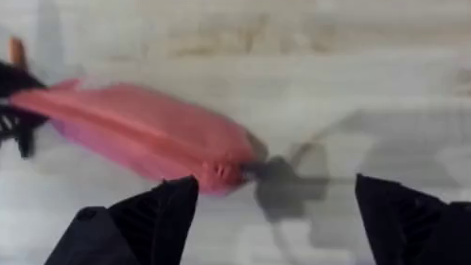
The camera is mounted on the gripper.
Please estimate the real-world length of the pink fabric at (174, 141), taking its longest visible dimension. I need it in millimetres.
199mm
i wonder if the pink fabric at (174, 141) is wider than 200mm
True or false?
False
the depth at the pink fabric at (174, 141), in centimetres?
29.2cm
